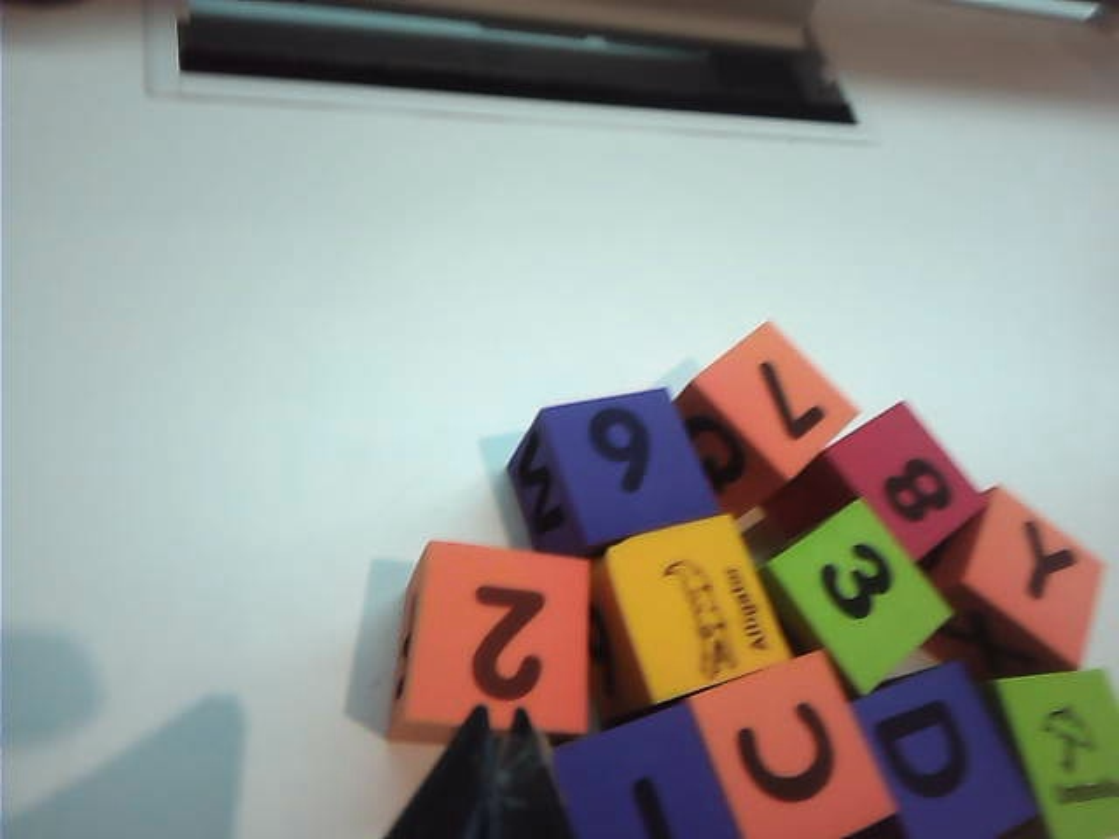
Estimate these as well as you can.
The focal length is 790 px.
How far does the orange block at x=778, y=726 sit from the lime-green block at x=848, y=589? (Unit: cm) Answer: Around 5.6 centimetres.
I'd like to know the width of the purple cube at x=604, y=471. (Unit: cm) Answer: Maybe 6.7 centimetres.
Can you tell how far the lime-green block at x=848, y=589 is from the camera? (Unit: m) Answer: Around 0.270 metres.
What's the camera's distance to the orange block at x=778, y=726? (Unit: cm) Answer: 23.9 centimetres or so.
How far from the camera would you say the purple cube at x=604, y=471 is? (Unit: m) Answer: That's 0.264 metres.
